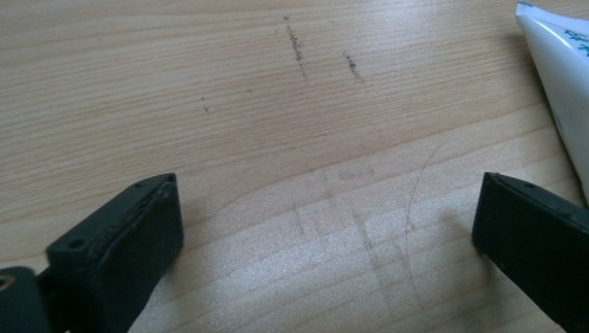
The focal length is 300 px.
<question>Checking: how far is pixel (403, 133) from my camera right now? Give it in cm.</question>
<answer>11.3 centimetres</answer>
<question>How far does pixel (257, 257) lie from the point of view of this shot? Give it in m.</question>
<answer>0.094 metres</answer>
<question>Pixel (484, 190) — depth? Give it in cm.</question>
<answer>7.9 centimetres</answer>
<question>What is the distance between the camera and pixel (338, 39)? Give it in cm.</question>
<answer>13.6 centimetres</answer>
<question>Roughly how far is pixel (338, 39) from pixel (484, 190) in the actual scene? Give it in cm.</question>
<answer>9.1 centimetres</answer>
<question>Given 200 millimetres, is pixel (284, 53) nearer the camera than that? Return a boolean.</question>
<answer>true</answer>
